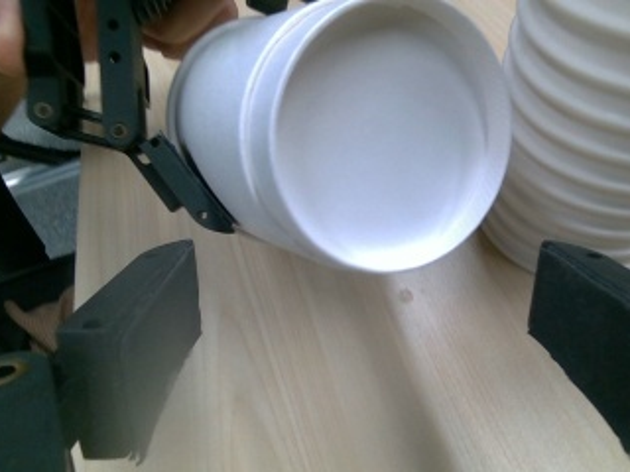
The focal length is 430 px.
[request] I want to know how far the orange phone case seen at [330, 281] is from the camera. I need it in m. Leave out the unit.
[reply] Not in frame
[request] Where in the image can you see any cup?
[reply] [373, 138]
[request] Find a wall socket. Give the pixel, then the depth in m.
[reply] Not in frame
